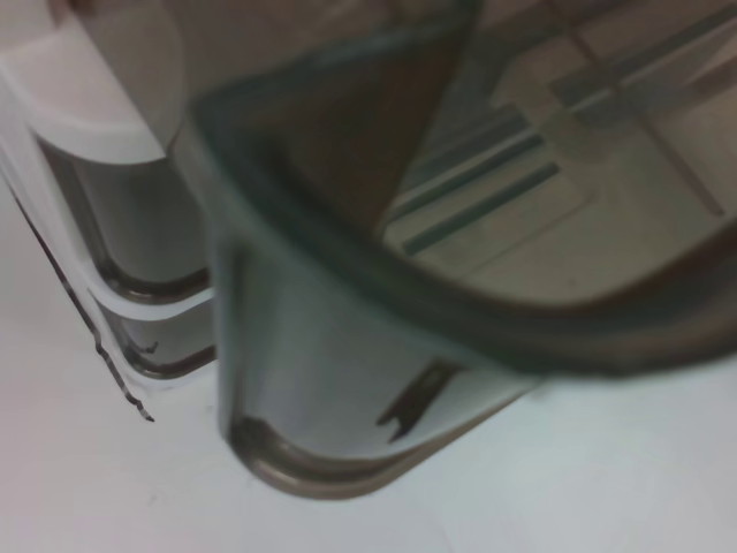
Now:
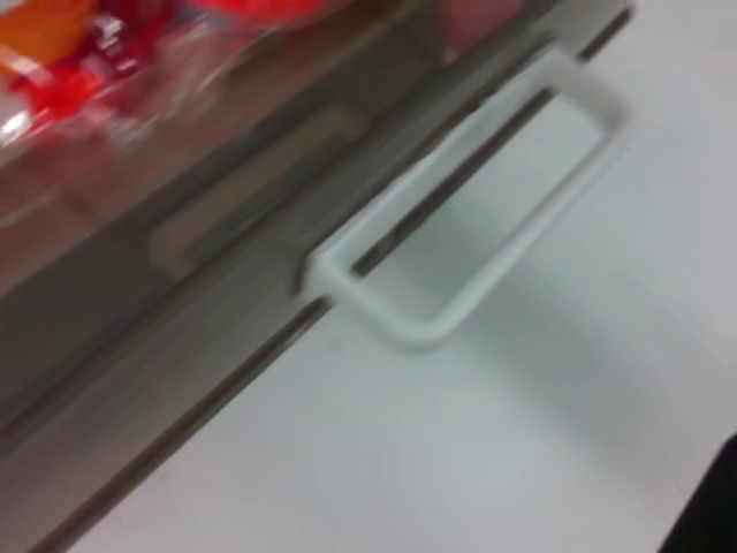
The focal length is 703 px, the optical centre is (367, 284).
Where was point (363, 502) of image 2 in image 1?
[574, 468]
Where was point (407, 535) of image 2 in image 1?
[619, 518]
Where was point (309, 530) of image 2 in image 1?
[508, 483]
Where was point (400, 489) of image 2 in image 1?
[619, 463]
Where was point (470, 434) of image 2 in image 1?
[711, 422]
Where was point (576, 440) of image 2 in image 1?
out of view
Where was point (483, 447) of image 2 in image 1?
[723, 440]
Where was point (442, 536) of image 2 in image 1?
[660, 530]
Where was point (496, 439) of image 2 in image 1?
out of view
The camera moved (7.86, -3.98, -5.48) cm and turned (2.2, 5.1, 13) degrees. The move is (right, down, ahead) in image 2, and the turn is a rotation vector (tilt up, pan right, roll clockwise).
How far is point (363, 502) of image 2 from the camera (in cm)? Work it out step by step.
In image 1: (574, 468)
Lens distortion: small
Corrected for the turn = (574, 468) rotated by (-2.2, -5.1, -13) degrees = (548, 448)
Parallax in x = 548 - 363 = 185 px
Pixels from centre = 548 - 367 = 181 px
Depth = (focal length × move right - pixels from centre × move ahead) / parallax = (703 × 7.86 - 181 × (-5.48)) / 185 = (5525.58 - (-991.88)) / 185 = 6517.46 / 185 = 35.2 cm
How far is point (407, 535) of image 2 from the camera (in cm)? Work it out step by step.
In image 1: (619, 518)
Lens distortion: small
Corrected for the turn = (619, 518) rotated by (-2.2, -5.1, -13) degrees = (601, 486)
Parallax in x = 601 - 407 = 194 px
Pixels from centre = 601 - 367 = 234 px
Depth = (focal length × move right - pixels from centre × move ahead) / parallax = (703 × 7.86 - 234 × (-5.48)) / 194 = (5525.58 - (-1282.32)) / 194 = 6807.9 / 194 = 35.1 cm
